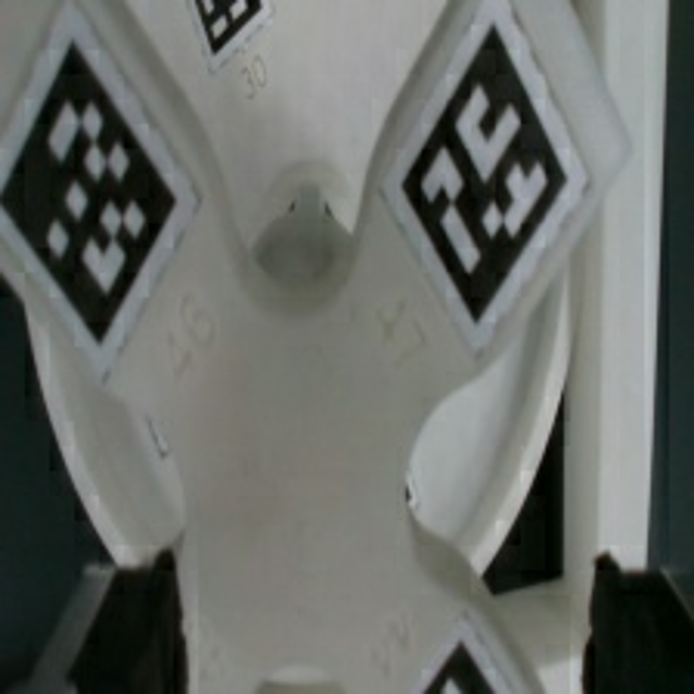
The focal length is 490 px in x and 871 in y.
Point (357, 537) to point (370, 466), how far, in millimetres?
9 millimetres.
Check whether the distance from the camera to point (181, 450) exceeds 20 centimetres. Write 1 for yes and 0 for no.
0
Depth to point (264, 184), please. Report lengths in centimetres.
18.5 centimetres.
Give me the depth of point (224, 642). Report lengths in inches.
3.7 inches.
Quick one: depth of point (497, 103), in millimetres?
79 millimetres.
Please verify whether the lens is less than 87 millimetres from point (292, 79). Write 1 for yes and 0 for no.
0
